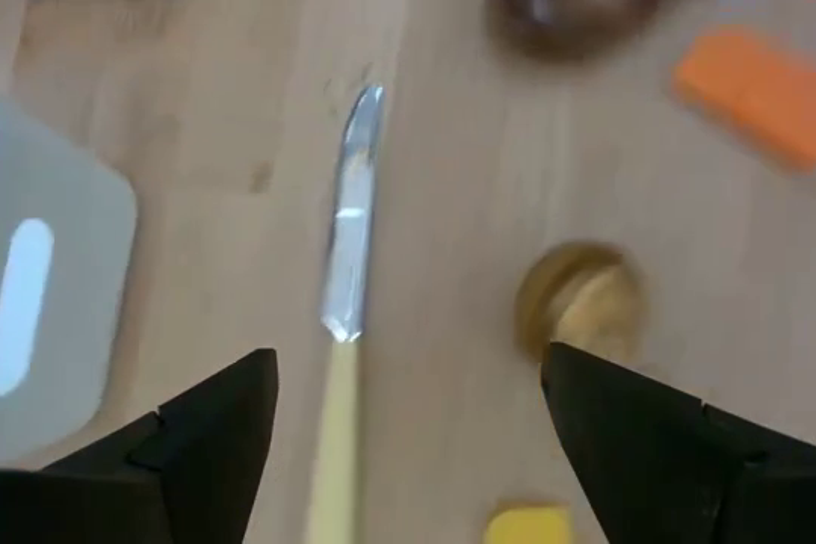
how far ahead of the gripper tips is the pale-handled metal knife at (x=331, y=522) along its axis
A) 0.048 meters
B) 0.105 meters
A)
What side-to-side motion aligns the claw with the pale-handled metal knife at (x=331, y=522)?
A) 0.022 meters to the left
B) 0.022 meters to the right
A)
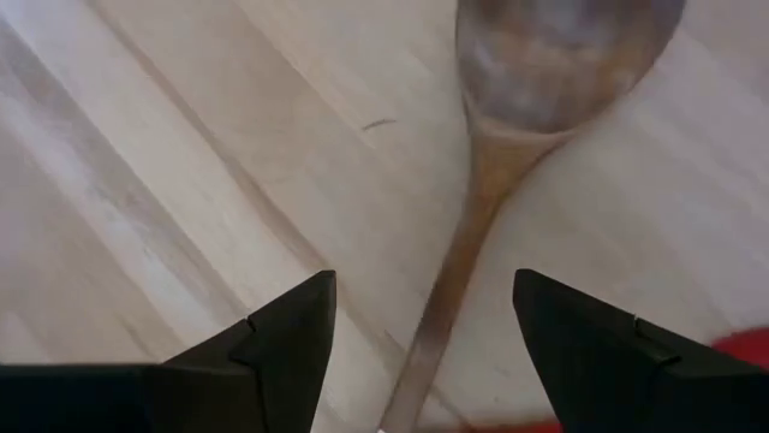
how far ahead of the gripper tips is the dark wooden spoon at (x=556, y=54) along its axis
0.018 meters.
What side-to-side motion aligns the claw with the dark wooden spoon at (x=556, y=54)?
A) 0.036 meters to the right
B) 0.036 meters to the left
A)
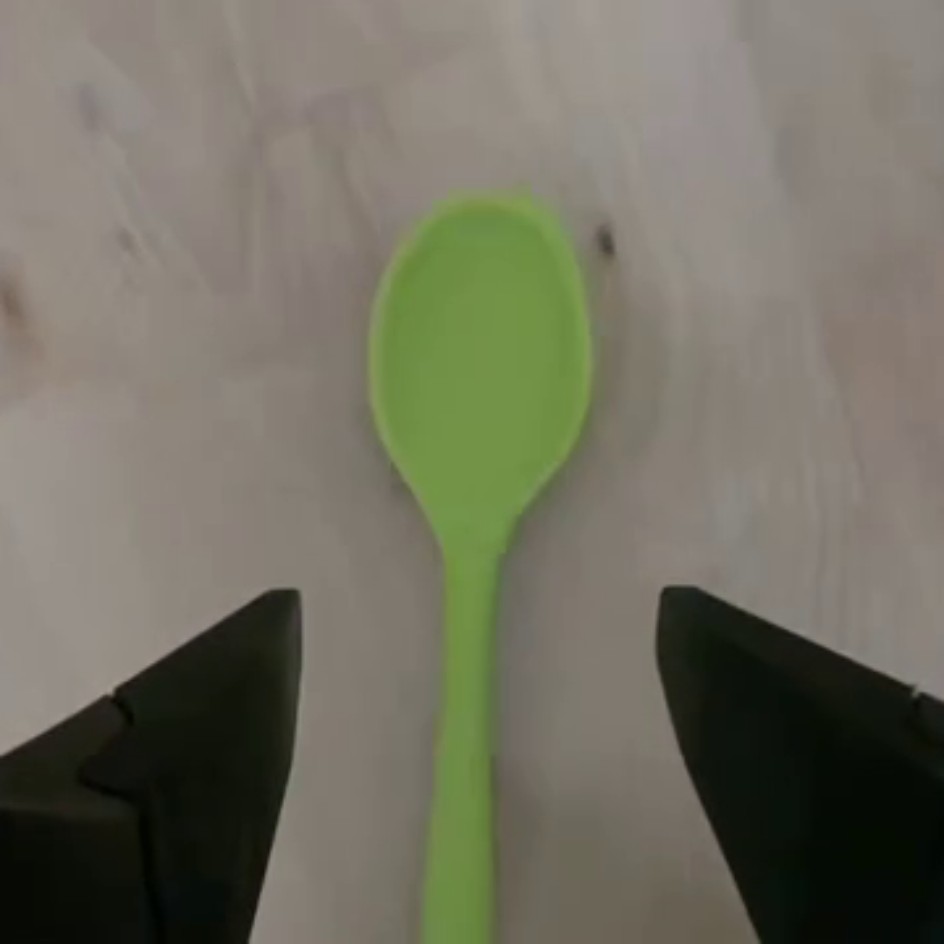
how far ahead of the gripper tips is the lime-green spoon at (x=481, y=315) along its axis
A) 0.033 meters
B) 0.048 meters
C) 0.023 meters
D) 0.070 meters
D)
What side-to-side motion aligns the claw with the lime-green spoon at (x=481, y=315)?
0.006 meters to the right.
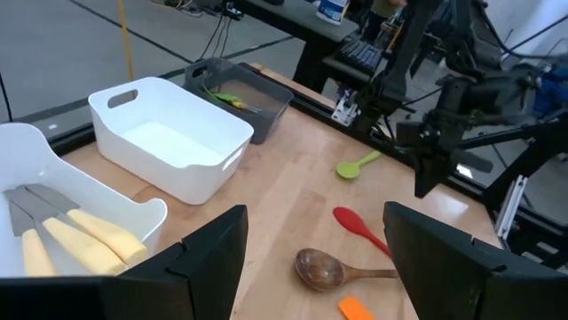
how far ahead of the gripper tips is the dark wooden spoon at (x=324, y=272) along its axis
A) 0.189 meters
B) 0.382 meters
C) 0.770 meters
A)
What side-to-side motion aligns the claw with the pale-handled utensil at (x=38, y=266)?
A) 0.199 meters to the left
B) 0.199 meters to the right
A)
